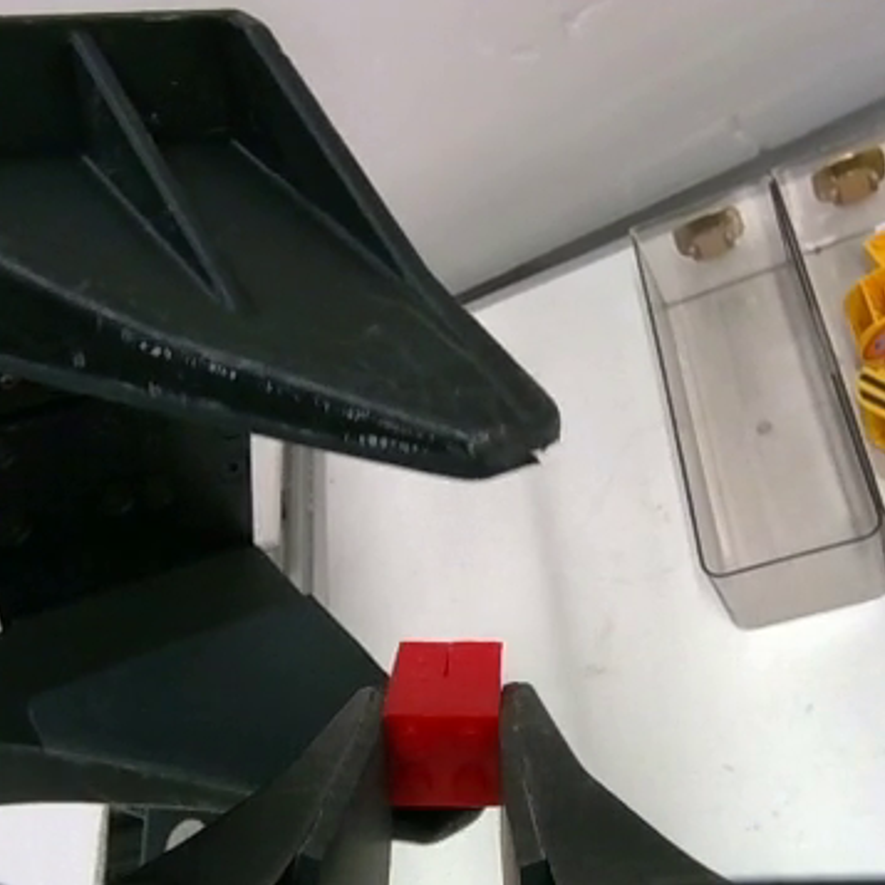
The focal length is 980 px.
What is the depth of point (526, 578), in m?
0.545
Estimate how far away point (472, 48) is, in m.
0.591
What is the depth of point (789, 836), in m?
0.424
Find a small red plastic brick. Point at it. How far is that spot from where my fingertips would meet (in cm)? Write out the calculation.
Where the fingertips would meet: pixel (449, 706), depth ≈ 14.9 cm
Small red plastic brick: pixel (442, 697), depth ≈ 13.2 cm
Forward = object depth - fingertip depth = 13.2 - 14.9 = -1.7 cm
Right of the fingertips ≈ 0.0 cm
Down from the fingertips ≈ -0.3 cm
Straight-line distance = √(forward² + right² + down²) = √((-1.7)² + 0.0² + (-0.3)²) = 1.7 cm
